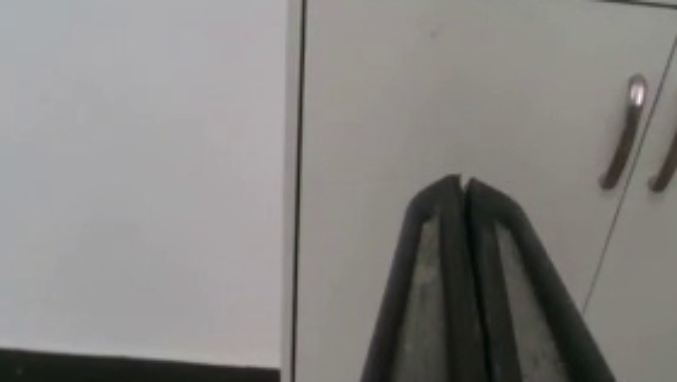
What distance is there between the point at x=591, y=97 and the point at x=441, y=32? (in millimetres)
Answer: 114 millimetres
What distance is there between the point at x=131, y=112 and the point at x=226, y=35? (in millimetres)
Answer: 143 millimetres
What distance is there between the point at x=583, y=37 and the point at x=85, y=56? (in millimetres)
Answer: 536 millimetres
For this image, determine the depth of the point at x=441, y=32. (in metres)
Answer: 0.503 metres
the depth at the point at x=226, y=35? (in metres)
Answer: 0.816 metres
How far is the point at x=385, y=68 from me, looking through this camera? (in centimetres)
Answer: 51.8 centimetres
